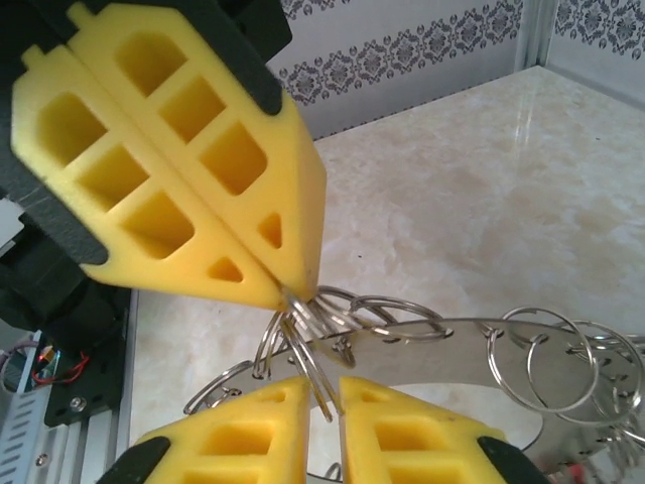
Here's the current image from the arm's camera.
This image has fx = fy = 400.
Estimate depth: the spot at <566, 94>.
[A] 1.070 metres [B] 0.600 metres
B
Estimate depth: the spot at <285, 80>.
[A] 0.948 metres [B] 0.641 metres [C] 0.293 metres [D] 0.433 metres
B
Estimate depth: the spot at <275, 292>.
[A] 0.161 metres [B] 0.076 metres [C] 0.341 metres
B
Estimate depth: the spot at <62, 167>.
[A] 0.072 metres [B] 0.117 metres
A
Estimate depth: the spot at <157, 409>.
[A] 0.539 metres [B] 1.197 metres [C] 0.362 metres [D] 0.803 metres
C
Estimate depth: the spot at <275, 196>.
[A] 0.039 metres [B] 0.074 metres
B
